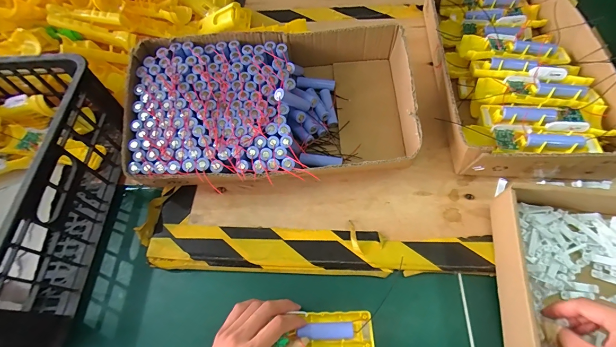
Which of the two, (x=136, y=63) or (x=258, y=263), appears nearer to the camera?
(x=258, y=263)

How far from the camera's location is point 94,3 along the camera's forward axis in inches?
22.70

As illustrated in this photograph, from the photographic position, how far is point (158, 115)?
44.0 centimetres

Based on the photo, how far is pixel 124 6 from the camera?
58.8cm

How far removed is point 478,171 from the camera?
1.417 ft

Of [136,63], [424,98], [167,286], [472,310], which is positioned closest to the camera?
[472,310]

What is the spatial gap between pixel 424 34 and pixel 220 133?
1.470 feet

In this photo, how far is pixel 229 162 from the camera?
0.413m

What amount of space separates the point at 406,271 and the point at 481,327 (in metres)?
0.104

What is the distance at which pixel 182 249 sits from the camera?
17.00 inches

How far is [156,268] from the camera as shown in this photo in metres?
0.429

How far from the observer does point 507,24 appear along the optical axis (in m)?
0.567

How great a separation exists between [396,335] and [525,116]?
342mm

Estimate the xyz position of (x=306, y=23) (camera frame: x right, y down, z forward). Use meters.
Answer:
(-0.004, -0.312, 0.639)

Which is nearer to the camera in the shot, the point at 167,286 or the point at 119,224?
the point at 167,286

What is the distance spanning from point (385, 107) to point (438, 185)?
151 mm

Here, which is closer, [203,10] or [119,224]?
[119,224]

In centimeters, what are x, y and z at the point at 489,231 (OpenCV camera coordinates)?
(24.0, 7.6, 40.7)

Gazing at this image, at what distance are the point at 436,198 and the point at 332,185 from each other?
151mm

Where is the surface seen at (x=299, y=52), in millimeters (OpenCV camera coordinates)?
(-14, -204, 517)

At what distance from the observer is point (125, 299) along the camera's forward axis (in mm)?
419

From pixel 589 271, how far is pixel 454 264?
6.24 inches

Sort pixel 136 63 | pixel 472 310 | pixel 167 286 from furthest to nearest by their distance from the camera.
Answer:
pixel 136 63, pixel 167 286, pixel 472 310
